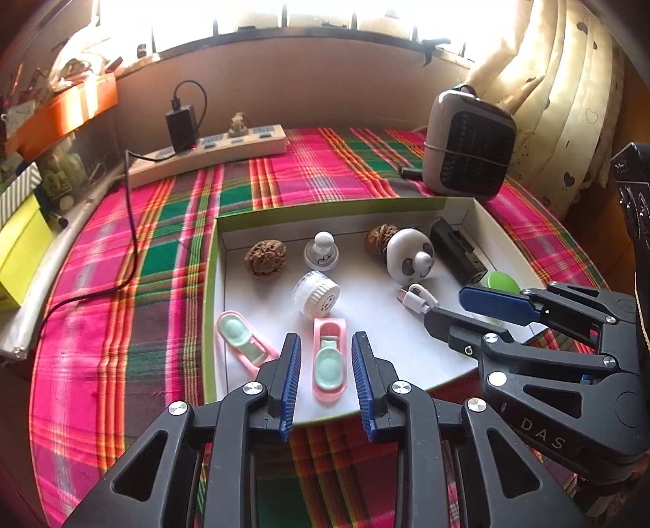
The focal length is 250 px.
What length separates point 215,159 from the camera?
302 millimetres

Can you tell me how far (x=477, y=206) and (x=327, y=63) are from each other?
41.1 cm

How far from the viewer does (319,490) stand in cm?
9.5

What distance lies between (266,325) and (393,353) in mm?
83

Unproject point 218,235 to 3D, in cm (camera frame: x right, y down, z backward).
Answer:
(-7.8, -3.0, -17.2)

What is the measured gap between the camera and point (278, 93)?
396mm

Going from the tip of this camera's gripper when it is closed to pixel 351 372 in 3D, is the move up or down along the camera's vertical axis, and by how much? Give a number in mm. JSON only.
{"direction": "down", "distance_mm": 21}

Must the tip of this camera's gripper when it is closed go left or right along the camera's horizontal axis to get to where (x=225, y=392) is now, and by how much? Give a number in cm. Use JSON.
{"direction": "left", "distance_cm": 5.5}

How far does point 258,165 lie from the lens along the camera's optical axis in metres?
0.30

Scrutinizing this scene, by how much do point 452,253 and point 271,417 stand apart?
0.18 m

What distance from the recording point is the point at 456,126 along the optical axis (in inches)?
7.97

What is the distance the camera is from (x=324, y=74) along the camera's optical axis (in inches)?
14.97

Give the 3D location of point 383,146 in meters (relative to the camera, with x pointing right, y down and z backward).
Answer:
(0.098, -0.219, -0.373)

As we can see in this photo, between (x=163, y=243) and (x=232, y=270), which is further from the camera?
(x=163, y=243)

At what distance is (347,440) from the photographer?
11.4cm

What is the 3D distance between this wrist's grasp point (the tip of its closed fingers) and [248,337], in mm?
40

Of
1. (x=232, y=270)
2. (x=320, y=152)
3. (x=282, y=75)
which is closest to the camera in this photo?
(x=232, y=270)

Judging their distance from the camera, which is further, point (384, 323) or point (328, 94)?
point (328, 94)

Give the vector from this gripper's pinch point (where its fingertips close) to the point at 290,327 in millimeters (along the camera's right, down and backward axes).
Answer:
(-22, -2, -26)

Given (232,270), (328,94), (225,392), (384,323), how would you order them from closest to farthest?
1. (225,392)
2. (384,323)
3. (232,270)
4. (328,94)

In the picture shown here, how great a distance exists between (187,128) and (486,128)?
381 millimetres

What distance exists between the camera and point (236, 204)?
0.24m

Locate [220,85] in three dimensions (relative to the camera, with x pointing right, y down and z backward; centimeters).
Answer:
(-20.4, -37.5, -35.4)

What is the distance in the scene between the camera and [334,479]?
0.327 feet

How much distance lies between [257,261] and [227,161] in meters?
0.23

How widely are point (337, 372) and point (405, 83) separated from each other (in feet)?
1.88
